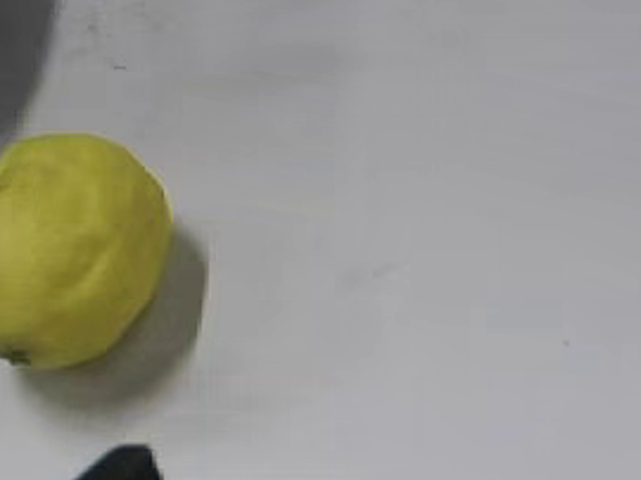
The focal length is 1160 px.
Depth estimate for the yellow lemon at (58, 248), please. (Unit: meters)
0.38 meters.

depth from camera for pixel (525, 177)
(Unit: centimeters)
44 centimeters.

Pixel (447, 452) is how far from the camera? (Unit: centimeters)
38 centimeters.

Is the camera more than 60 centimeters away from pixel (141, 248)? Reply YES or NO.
NO.

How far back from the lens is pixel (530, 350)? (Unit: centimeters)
40 centimeters.

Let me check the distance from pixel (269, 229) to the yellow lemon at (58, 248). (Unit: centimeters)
9 centimeters.

